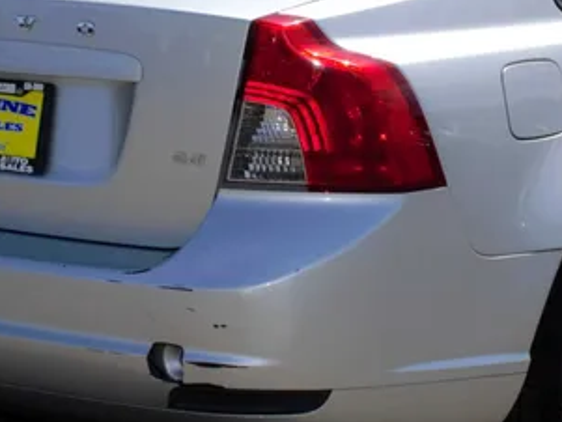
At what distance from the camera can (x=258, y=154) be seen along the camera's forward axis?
3154 millimetres

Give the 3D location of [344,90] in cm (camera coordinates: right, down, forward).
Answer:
(12, -22, 314)

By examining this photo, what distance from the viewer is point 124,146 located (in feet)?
10.6

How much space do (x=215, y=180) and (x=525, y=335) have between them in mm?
732

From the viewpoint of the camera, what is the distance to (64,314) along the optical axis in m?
3.23

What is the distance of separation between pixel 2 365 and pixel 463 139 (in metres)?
0.99

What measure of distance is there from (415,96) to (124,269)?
2.07 ft

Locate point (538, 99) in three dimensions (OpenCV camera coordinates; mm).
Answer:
(524, -226, 3460)

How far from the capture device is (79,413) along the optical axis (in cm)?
335

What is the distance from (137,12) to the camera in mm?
3245

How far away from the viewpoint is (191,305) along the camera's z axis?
311cm

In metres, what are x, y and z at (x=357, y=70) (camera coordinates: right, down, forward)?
(0.14, -0.26, 3.15)

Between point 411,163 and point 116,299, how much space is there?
60 cm

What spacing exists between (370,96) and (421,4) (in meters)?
0.29

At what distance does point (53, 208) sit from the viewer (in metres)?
3.31

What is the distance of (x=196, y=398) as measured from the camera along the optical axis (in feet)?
10.4

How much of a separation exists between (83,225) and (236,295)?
1.27 ft

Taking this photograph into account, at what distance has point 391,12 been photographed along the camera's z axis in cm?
329
